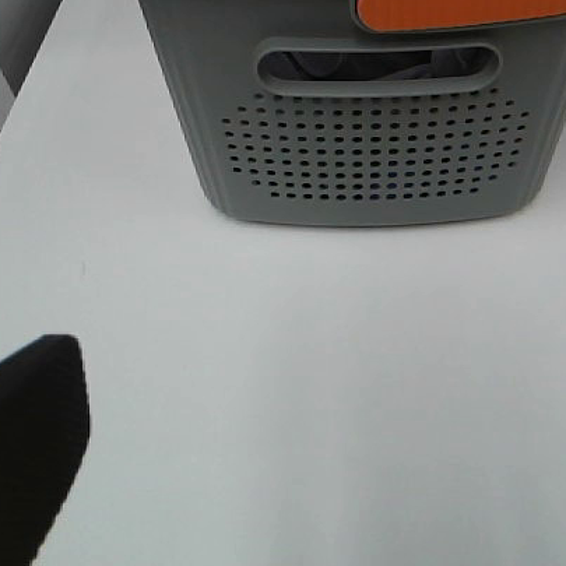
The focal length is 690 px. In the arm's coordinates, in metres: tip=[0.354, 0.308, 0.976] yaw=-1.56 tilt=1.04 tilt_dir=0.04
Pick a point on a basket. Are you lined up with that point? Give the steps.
Basket: pixel (453, 147)
Going straight down, the gripper lands: below the picture
Gap right in the picture ≈ 0.050 m
Gap up in the picture ≈ 0.215 m
Picture right, in the arm's axes = (cos(yaw), sin(yaw)) = (cos(-1.56), sin(-1.56)) = (0.011, -1.000)
Picture up, in the arm's axes = (-sin(yaw), cos(yaw)) = (1.000, 0.011)
Move = gap right × picture right + gap up × picture up = 0.050 × (0.011, -1.000) + 0.215 × (1.000, 0.011) = (0.216, -0.048) m
Goal = tip + move = (0.354, 0.308) + (0.216, -0.048) = (0.570, 0.260) m
Distance to move = √(0.216² + (-0.048)²) = 0.221 m
Lined up (within 0.02 m)? 0.221 ≥ 0.02, so no
